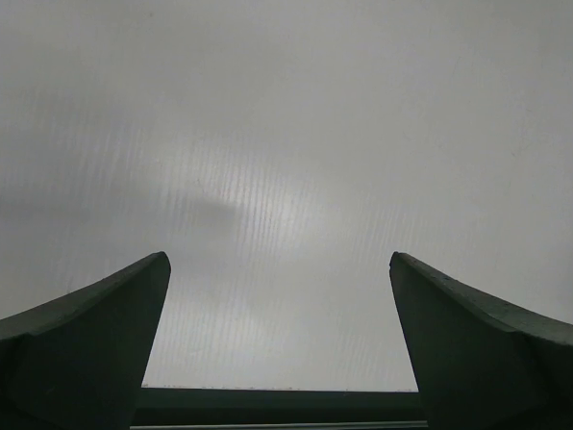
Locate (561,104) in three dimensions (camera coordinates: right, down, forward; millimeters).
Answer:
(258, -104, 354)

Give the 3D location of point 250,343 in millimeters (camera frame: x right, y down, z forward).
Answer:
(-25, 91, 264)

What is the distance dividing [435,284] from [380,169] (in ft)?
0.621

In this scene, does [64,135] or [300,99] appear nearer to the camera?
[64,135]

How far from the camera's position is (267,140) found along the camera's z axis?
25.4cm

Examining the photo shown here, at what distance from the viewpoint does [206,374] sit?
0.255 metres

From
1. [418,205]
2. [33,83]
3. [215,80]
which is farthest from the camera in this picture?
[418,205]

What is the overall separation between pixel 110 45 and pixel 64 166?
75 millimetres

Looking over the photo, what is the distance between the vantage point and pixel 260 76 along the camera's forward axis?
0.248 meters

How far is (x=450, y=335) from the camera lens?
0.098 meters

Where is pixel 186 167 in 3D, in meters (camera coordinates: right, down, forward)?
(-0.063, -0.030, 0.237)

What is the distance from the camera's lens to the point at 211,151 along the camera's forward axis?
241 millimetres

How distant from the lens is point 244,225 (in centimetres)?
25.4

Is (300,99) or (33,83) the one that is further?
(300,99)

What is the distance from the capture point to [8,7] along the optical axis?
0.645ft

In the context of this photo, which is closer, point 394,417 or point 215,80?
point 215,80

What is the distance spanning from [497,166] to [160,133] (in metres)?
0.281

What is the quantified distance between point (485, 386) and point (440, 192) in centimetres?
25.0

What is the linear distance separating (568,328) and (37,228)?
24.0 cm

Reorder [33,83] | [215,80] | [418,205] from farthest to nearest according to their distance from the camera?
[418,205] > [215,80] > [33,83]

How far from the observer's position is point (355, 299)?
11.47 inches

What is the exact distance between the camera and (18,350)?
6.5 centimetres

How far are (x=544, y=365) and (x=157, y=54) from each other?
23.6 cm
